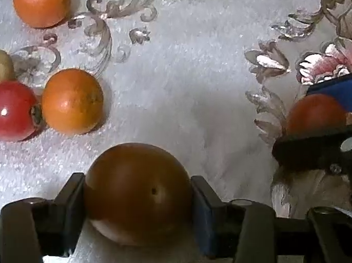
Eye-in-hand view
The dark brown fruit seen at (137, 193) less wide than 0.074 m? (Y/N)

Y

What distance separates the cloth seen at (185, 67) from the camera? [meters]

0.203 m

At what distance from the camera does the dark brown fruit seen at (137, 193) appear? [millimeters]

121 mm

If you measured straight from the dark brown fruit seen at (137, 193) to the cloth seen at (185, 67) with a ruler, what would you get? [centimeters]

9.8 cm

